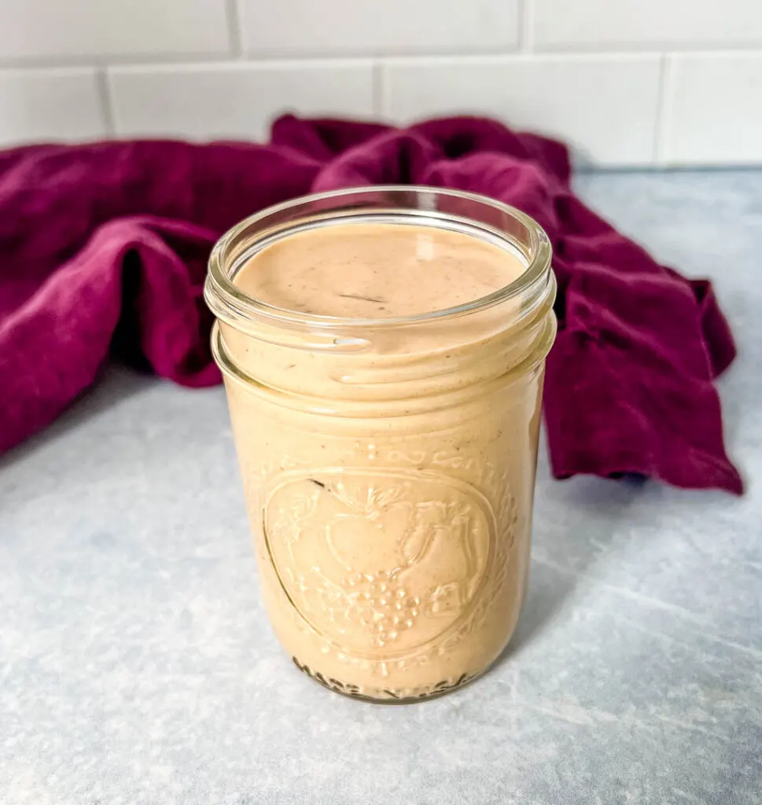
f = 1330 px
Is the jar rim the larger one, or is the glass mason jar @ (x=391, y=451)?
1. the jar rim
2. the glass mason jar
Answer: 2.
What does the glass mason jar @ (x=391, y=451) measure across?
1. 37 mm
2. 64 mm
3. 111 mm
Answer: 2.
